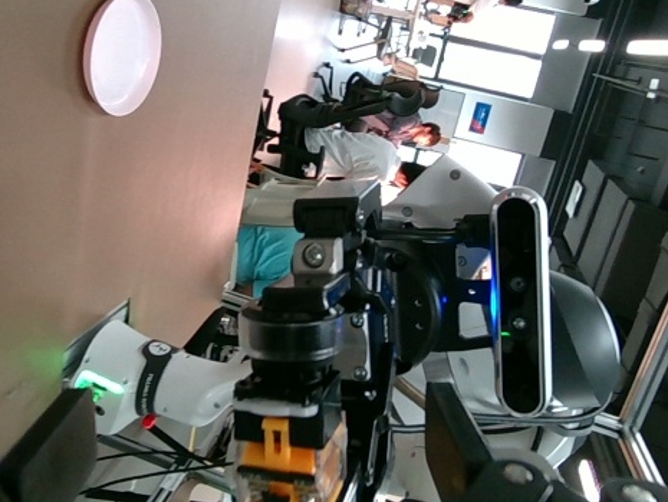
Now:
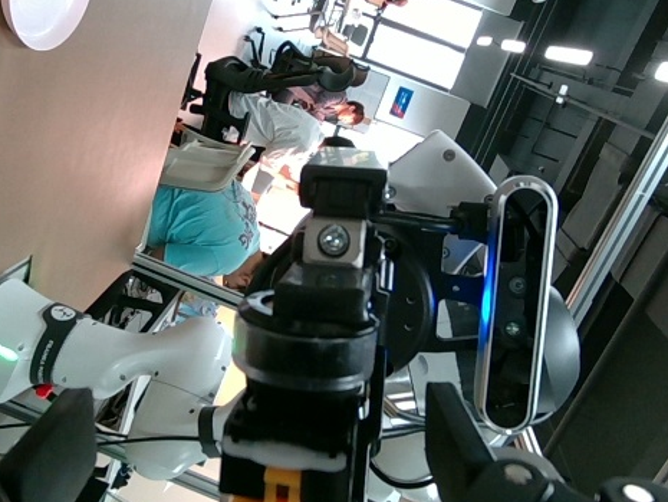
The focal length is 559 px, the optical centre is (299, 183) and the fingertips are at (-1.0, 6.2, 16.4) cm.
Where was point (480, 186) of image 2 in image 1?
[484, 199]
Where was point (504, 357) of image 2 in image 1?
[516, 349]
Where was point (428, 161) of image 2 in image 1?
[437, 182]
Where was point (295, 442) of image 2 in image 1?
[280, 398]
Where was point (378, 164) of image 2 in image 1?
[353, 193]
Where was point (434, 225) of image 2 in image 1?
[436, 237]
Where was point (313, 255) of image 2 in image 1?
[300, 267]
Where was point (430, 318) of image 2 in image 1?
[439, 318]
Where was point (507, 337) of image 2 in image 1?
[515, 331]
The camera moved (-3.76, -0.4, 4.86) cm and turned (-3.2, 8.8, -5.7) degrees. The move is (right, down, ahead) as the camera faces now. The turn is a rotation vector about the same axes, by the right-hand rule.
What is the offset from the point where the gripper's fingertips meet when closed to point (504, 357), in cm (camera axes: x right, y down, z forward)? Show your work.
Match in image 1: (516, 349)
Lens distortion: small
Without the rotation = (516, 349) rotated by (3.2, -8.8, 5.7) degrees = (405, 324)
Shift in x = 405 - 504 = -99 px
Pixels from centre = 405 - 299 = 106 px
Depth = (focal length * move right - pixels from centre * move ahead) / shift = (559 * (-3.76) - 106 * 4.86) / (-99) = (-2101.84 - 515.16) / (-99) = -2617 / (-99) = 26.4 cm
Right of the camera = (x - centre x) * depth / focal length = (504 - 299) * 26.4 / 559 = 9.7 cm
Down from the camera = (y - centre y) * depth / focal length = (357 - 183) * 26.4 / 559 = 8.2 cm
Offset = (right, down, depth) - fingertips = (9.7, 8.2, 26.4) - (-1.0, 6.2, 16.4) = (10.7, 2.0, 10.0) cm
Is that point where the fingertips would close? no
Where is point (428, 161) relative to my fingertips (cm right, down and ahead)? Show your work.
Match in image 1: (437, 182)
Lens distortion: small
Without the rotation = (437, 182) rotated by (3.2, -8.8, 5.7) degrees = (350, 160)
Shift in x = 350 - 428 = -78 px
Pixels from centre = 350 - 299 = 51 px
Depth = (focal length * move right - pixels from centre * move ahead) / shift = (559 * (-3.76) - 51 * 4.86) / (-78) = (-2101.84 - 247.86) / (-78) = -2349.7 / (-78) = 30.1 cm
Right of the camera = (x - centre x) * depth / focal length = (428 - 299) * 30.1 / 559 = 6.9 cm
Down from the camera = (y - centre y) * depth / focal length = (161 - 183) * 30.1 / 559 = -1.2 cm
Offset = (right, down, depth) - fingertips = (6.9, -1.2, 30.1) - (-1.0, 6.2, 16.4) = (7.9, -7.4, 13.7) cm
Is that point where the fingertips would close? no
